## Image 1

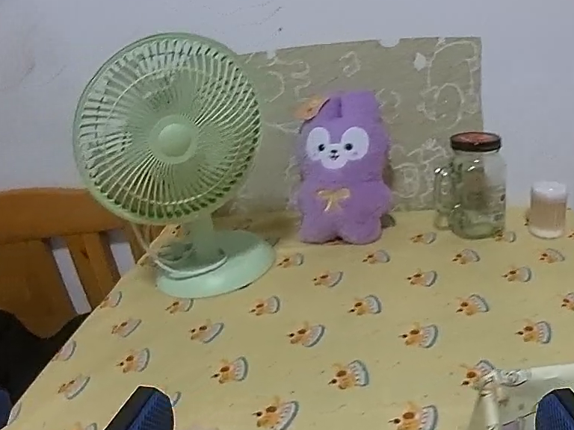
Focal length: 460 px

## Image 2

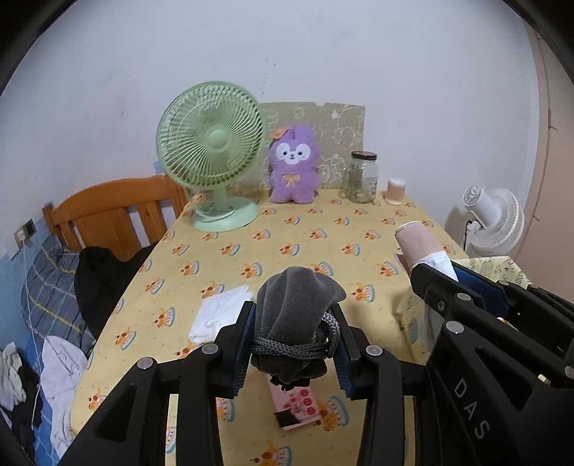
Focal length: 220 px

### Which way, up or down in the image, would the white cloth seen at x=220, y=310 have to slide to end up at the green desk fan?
up

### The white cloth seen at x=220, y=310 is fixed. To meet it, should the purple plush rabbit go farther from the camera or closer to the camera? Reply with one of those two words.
closer

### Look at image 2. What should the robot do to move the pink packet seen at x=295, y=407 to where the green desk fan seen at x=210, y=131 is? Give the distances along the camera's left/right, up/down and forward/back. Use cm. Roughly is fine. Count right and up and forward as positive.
[-14, 36, 14]

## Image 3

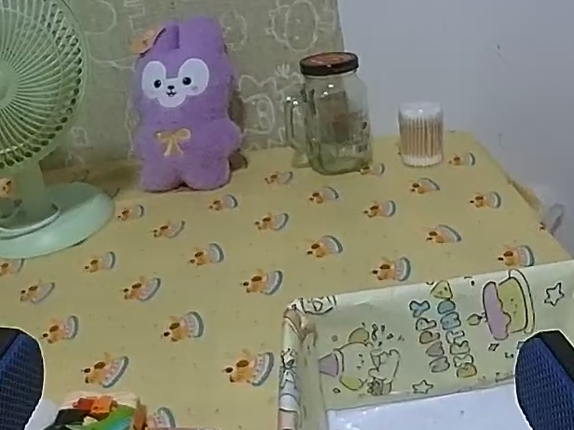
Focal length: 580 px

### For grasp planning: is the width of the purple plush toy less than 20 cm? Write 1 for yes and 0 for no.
1

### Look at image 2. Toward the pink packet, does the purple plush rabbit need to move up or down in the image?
down

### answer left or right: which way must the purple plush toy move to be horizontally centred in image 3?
right

